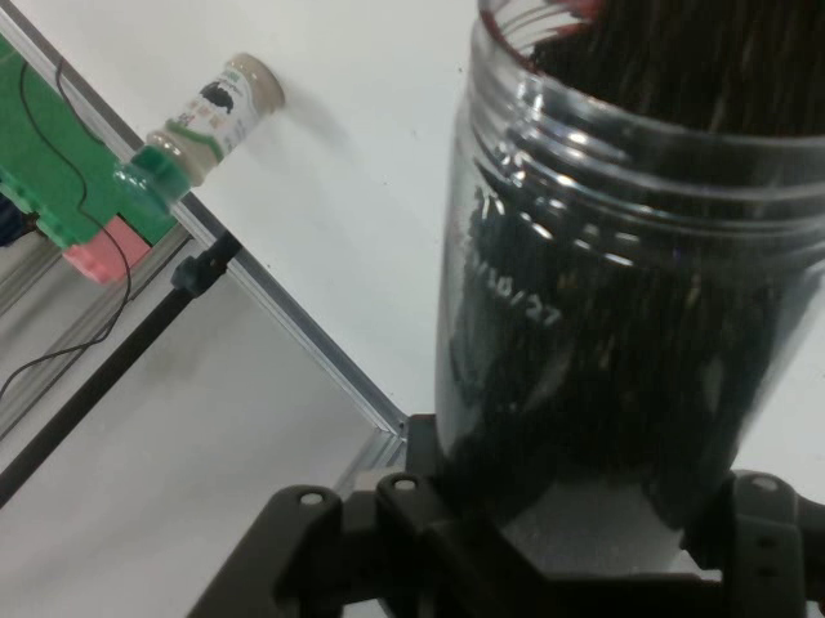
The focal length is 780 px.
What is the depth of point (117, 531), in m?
1.448
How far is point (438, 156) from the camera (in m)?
0.418
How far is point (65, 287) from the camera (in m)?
2.628
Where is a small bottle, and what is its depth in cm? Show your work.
Position in the image: (175, 160)
Endpoints: (134, 198), (267, 69)
Size in pixels = √((267 − 134)² + (198 − 69)²) = 185 px
True size ≈ 10.7 cm
Distance = focal length × true size / size in pixels = 780 × 10.7 / 185 = 45.1 cm
